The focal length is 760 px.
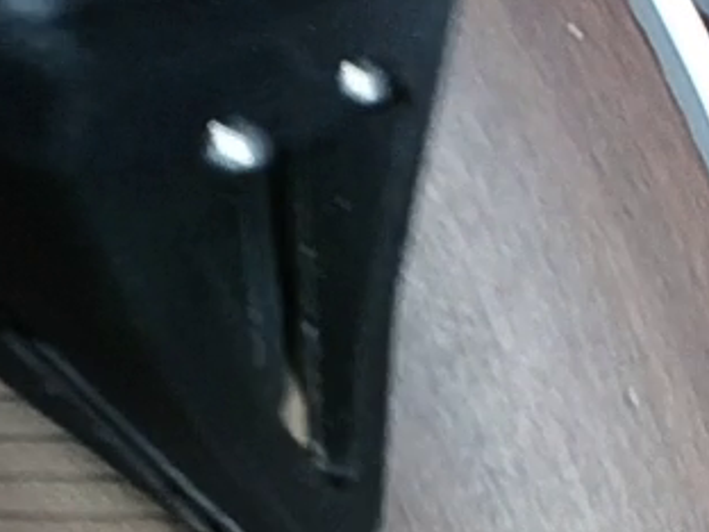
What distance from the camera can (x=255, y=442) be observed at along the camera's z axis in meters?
0.075

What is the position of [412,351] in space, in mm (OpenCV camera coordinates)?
(9, 14, 124)

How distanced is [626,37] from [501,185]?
4.3cm

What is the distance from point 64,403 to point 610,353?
0.092 meters

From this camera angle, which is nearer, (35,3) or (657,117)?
(35,3)

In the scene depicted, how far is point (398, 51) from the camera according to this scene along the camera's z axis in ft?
0.250

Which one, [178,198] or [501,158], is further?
[501,158]

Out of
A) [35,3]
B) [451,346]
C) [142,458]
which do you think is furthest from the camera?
[451,346]

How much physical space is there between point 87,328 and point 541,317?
8.6cm

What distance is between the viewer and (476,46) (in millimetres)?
135

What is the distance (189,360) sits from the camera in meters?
0.064

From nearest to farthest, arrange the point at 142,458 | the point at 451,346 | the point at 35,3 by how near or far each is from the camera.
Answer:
the point at 35,3, the point at 142,458, the point at 451,346

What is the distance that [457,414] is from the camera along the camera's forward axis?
0.123m

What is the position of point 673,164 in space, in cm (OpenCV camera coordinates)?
(6.1, -2.0, 13.8)

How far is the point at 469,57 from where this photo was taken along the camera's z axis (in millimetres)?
134

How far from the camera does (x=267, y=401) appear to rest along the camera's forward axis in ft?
0.248

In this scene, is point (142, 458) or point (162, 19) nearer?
point (162, 19)

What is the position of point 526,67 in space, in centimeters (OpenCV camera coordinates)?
(3.2, -3.7, 13.6)

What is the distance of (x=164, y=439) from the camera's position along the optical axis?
7.3 centimetres

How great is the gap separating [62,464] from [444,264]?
70mm

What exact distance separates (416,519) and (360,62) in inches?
3.06

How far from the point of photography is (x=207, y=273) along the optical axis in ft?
0.197

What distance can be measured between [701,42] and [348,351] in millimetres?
107
